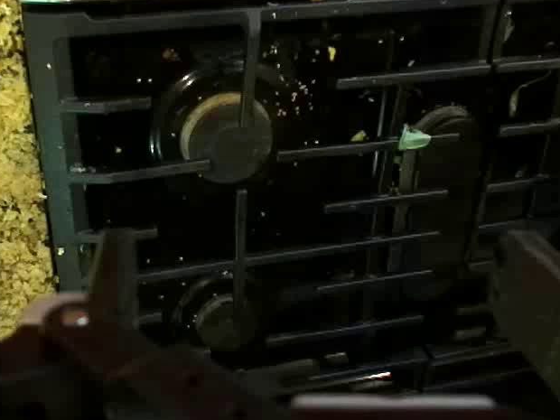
Where in the image do you see any stove grates, and how far from the camera (in inches)? Not visible? Then just say 'n/a'.
=> 252,263, 25 in
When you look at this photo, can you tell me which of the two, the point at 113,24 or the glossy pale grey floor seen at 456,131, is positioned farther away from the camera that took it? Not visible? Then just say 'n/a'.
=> n/a
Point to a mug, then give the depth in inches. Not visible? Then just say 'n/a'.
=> n/a
